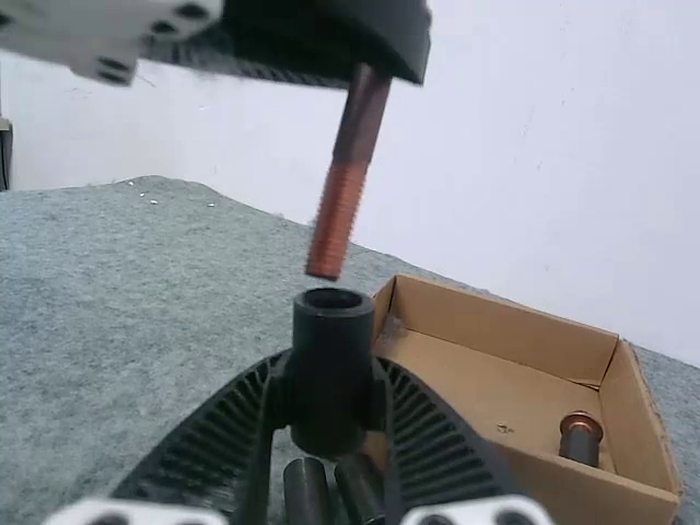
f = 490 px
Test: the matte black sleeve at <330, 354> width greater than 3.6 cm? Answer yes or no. No.
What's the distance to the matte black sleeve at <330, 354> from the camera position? ~10 cm.
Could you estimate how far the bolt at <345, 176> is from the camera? ~11 cm.
